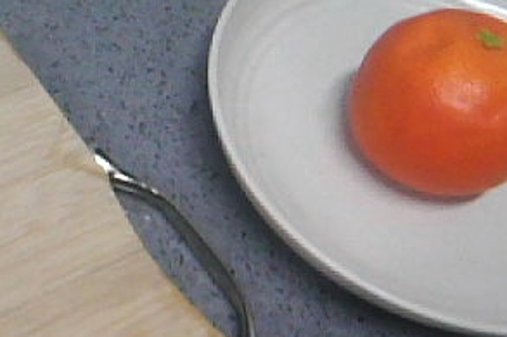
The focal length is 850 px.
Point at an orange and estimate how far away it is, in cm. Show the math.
Pixel: (452, 92)
Endpoints: (408, 187), (494, 17)
Size in the image = √((494 - 408)² + (187 - 17)²) = 191 px
Real size ≈ 6.7 cm
Depth = focal length × real size / size in the image = 850 × 6.7 / 191 = 29.8 cm
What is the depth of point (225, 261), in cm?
30.6
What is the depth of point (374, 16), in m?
0.378
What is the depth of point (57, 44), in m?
0.347
